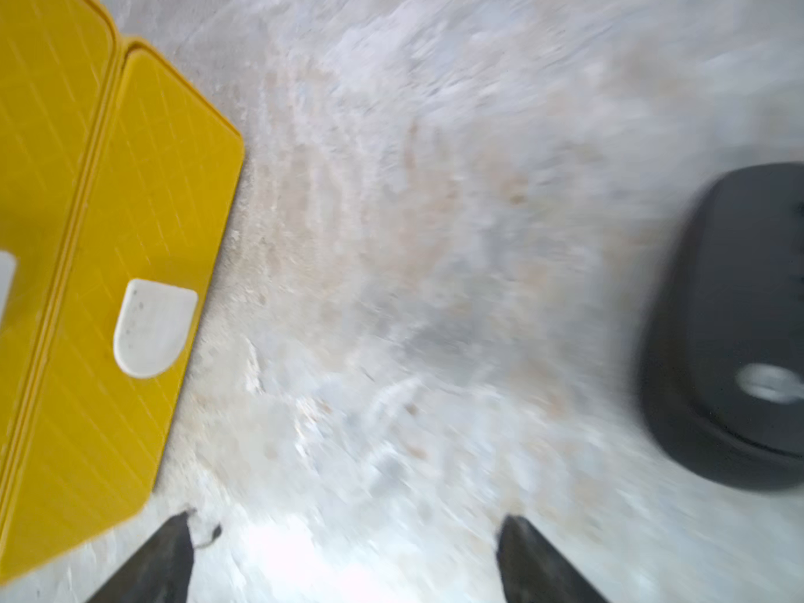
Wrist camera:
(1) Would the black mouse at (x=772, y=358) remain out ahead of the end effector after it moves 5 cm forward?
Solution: no
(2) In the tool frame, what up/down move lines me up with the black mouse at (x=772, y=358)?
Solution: You'd move 0.027 m up.
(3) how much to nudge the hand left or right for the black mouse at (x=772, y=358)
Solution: Probably 0.120 m right.
